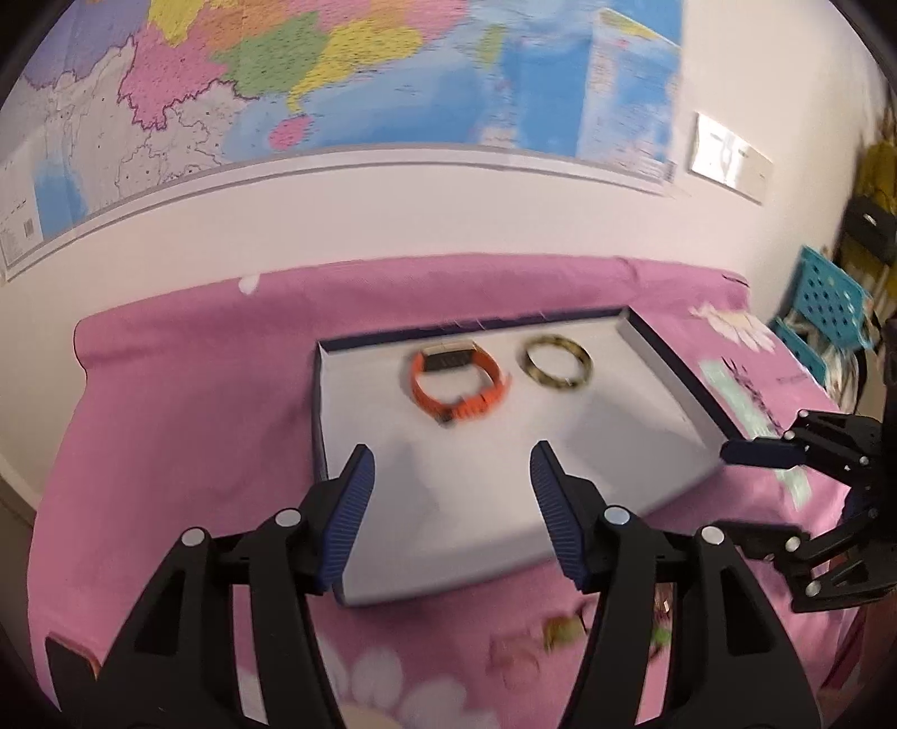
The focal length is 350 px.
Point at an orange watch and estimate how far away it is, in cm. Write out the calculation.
Position in the image: (440, 358)
Opposite edges: (411, 390), (501, 372)
Span in the image = √((501 − 411)² + (390 − 372)²) = 92 px
Physical span ≈ 6.9 cm
Depth = focal length × physical span ÷ span in the image = 350 × 6.9 ÷ 92 = 26.2 cm
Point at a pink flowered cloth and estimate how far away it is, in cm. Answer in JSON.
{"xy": [191, 426], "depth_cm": 21.0}
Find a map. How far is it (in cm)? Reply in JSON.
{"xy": [537, 82], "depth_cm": 23.5}
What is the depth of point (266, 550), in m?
0.061
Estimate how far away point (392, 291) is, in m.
0.327
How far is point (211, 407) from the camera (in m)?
0.227
